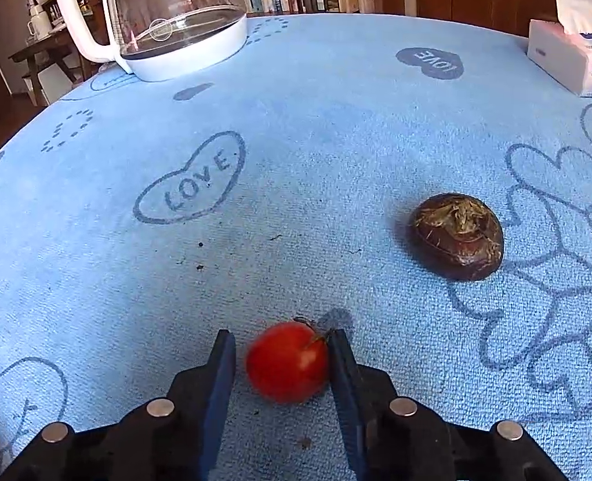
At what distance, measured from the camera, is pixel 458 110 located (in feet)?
0.718

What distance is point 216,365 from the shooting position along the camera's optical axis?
96mm

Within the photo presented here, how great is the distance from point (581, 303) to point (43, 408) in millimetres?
246

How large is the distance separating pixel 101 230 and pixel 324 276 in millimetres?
134

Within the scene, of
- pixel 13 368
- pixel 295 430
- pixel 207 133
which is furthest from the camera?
pixel 207 133

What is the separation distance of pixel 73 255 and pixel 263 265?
11.7 centimetres

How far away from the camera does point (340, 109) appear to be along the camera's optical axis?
23.3 centimetres

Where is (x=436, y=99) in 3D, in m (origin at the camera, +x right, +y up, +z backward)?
(0.103, 0.102, -0.230)

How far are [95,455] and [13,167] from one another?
0.323m

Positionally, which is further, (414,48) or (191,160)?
(414,48)

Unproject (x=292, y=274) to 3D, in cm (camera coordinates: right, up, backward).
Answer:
(-0.1, -1.5, -15.3)

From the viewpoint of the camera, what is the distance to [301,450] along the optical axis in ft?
0.343

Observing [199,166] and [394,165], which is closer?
[394,165]

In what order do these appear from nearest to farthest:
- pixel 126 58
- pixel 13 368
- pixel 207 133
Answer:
pixel 13 368, pixel 207 133, pixel 126 58

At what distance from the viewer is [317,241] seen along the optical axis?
0.533ft

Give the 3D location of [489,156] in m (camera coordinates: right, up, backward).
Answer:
(0.115, 0.050, -0.185)

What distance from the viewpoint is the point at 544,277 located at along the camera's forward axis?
13.1 cm

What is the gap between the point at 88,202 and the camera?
0.681 ft

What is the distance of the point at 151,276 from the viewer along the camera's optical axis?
0.529 feet

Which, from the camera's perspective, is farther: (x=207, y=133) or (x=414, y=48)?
(x=414, y=48)

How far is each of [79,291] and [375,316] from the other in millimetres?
146

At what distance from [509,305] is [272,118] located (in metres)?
0.187

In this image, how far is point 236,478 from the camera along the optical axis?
100 millimetres
